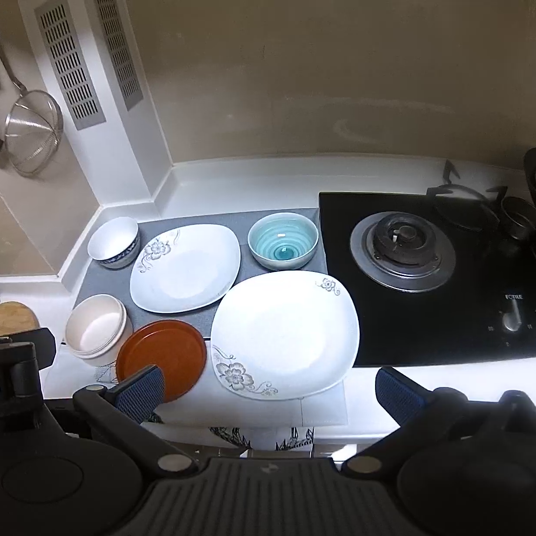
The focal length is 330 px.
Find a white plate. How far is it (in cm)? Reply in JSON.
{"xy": [285, 330], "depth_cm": 48.2}
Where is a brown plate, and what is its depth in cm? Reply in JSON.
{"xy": [169, 344], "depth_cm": 48.6}
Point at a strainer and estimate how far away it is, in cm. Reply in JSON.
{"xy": [33, 130], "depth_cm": 39.6}
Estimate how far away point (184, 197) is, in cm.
74.3
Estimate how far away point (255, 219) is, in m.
0.646
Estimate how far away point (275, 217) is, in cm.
58.4
